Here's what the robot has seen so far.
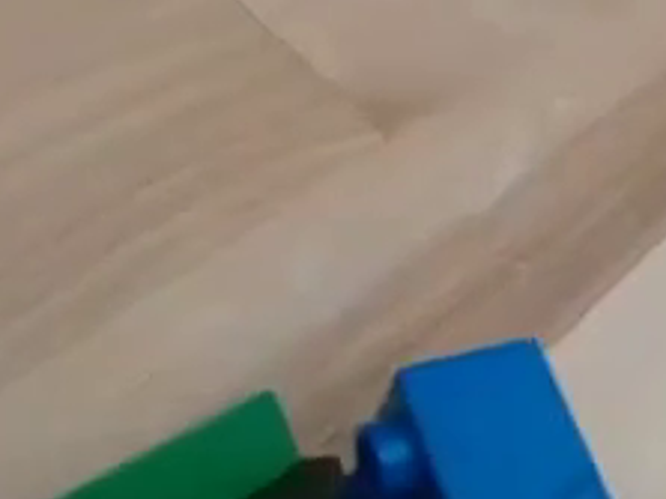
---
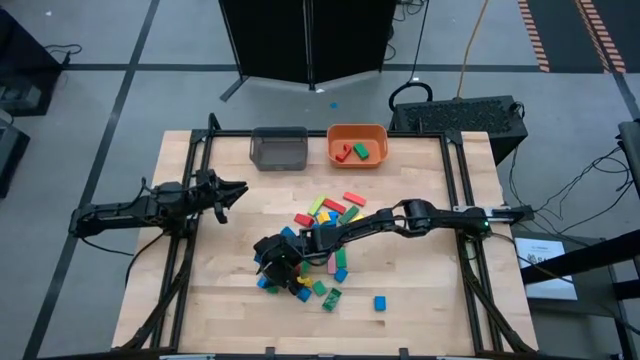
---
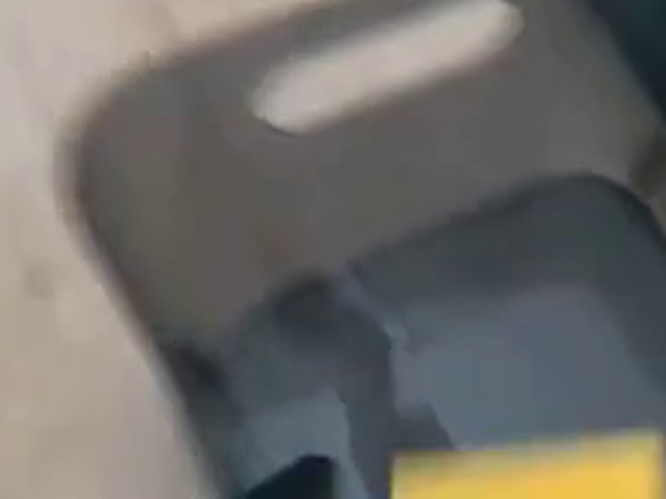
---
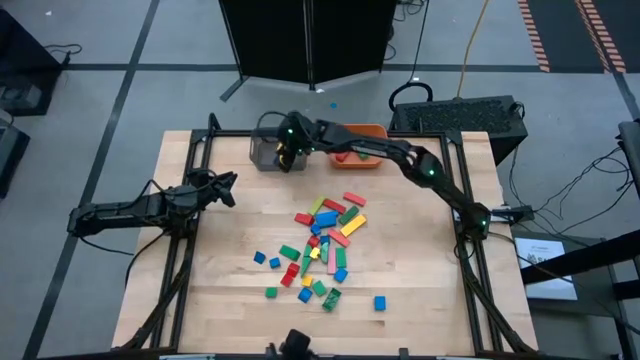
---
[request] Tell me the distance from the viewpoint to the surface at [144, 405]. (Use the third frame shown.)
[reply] 239 mm
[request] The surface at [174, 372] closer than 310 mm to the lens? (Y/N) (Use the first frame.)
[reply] Y
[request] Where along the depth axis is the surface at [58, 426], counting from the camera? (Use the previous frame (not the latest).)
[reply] 239 mm
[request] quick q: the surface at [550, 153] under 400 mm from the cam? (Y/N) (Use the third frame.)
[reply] Y
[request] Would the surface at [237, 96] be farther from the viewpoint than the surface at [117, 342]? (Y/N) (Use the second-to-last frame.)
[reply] N
